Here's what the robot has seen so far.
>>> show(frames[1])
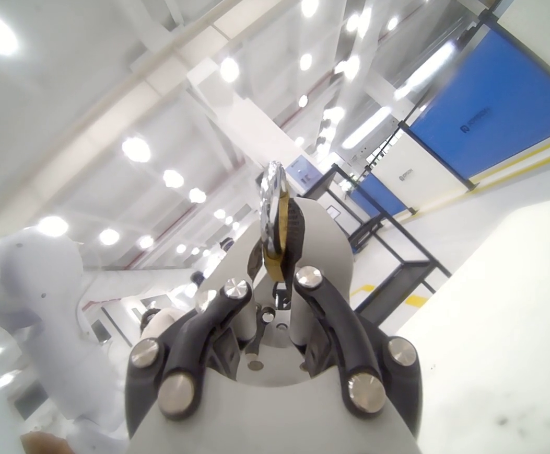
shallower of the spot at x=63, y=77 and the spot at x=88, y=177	The spot at x=63, y=77.
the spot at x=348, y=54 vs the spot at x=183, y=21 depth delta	6.9 feet.
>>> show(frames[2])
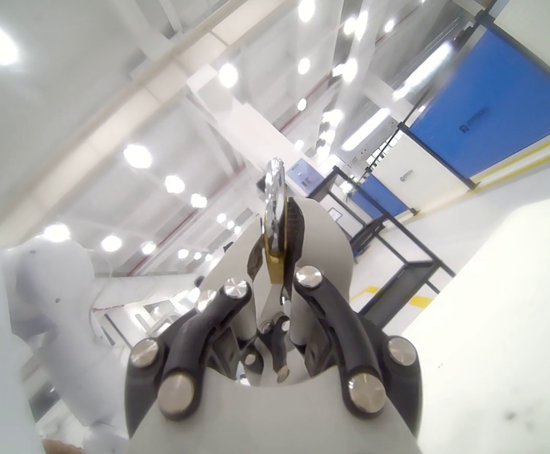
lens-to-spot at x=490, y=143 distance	6.8 feet.
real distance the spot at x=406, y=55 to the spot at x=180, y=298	28.7 feet.
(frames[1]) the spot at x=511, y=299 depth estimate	1.2 feet.
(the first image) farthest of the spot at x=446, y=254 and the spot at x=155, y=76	The spot at x=155, y=76.
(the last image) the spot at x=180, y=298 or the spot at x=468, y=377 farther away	The spot at x=180, y=298.
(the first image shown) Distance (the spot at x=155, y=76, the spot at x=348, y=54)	14.0 feet.
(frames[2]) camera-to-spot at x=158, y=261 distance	19.9 feet.
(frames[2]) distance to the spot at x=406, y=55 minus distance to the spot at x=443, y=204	10.9 feet.
